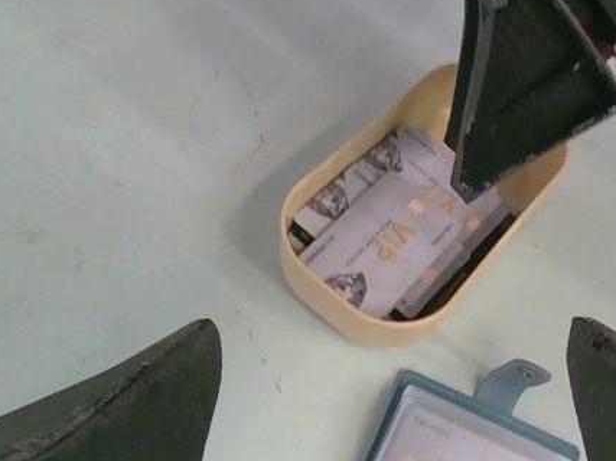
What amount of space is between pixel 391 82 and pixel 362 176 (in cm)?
10.2

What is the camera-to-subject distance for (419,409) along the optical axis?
0.30 m

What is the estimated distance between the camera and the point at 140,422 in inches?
4.19

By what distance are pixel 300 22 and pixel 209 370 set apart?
0.35m

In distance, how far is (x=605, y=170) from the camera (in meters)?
0.41

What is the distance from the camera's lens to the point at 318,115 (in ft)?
1.33

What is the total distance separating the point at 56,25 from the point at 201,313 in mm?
219

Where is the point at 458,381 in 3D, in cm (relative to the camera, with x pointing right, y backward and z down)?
(8.2, -32.5, 8.2)

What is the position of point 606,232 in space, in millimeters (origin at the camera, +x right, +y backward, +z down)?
(195, -381, 1)

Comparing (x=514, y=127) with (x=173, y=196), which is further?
(x=173, y=196)

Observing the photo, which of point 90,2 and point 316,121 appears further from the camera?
point 90,2

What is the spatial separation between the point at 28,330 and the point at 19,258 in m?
0.04

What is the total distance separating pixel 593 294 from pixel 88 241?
29.1 cm

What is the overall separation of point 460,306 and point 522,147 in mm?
123

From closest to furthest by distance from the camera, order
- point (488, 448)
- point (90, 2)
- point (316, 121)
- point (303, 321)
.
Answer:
point (488, 448)
point (303, 321)
point (316, 121)
point (90, 2)

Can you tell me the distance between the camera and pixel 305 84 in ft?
1.37

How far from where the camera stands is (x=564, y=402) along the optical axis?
12.65 inches

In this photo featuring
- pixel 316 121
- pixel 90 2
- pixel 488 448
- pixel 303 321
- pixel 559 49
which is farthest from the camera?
pixel 90 2

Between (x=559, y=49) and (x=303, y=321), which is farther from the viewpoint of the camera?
(x=303, y=321)

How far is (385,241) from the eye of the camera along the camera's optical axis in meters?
0.34

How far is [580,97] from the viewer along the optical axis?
236 millimetres

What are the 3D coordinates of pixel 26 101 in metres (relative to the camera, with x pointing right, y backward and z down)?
(-0.161, -0.392, -0.075)

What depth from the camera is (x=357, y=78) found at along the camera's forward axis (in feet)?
1.39
